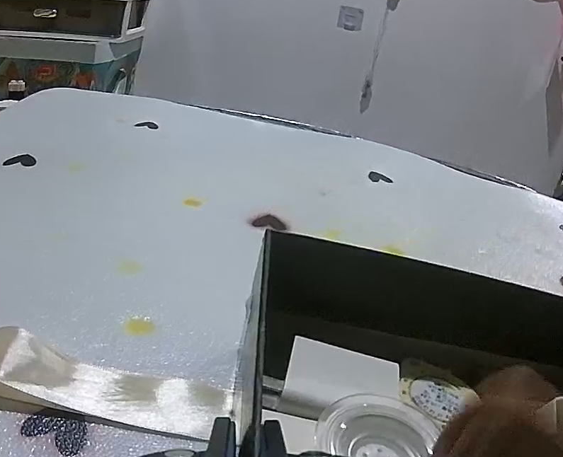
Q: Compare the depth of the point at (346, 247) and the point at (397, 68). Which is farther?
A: the point at (397, 68)
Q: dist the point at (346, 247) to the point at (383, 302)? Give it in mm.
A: 36 mm
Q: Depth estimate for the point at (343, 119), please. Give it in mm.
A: 1294 mm
